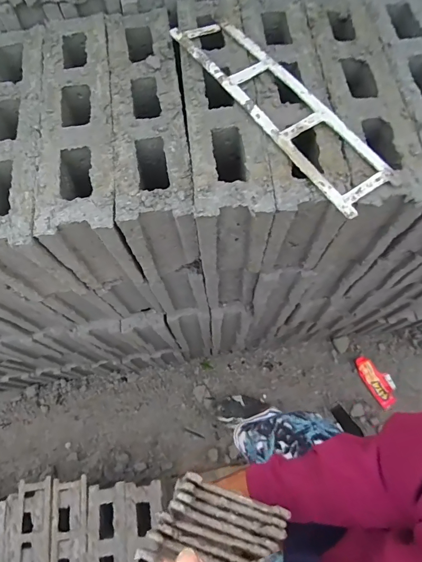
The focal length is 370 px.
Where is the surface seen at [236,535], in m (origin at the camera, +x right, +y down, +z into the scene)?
(0.020, 0.202, 0.290)

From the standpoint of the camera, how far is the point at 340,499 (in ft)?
1.237

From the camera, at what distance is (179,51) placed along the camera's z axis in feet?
1.780

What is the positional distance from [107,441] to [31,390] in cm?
33.6

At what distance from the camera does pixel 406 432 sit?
1.028ft

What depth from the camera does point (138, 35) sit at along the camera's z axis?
0.586 m

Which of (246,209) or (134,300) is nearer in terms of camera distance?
(246,209)

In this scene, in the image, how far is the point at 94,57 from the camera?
553mm

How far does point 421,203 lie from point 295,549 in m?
0.492

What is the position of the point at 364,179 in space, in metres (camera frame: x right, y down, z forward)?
(0.185, -0.122, 0.443)

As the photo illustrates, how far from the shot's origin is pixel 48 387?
135.1 cm

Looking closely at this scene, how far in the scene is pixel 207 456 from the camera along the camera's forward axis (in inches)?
49.57

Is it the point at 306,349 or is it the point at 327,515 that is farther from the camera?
the point at 306,349

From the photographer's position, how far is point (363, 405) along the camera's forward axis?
132.1 cm

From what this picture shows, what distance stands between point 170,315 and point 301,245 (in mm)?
358

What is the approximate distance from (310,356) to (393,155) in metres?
1.026

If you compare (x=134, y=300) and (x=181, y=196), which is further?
(x=134, y=300)

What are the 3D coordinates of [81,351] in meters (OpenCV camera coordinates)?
(-0.347, 0.189, 0.986)

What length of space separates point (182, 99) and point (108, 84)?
115mm

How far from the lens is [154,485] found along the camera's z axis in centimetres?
100.8

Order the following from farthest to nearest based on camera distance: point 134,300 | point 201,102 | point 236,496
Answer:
1. point 134,300
2. point 201,102
3. point 236,496

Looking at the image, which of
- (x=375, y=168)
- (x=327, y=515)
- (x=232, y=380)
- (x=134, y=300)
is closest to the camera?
(x=327, y=515)

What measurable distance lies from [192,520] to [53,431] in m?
1.208
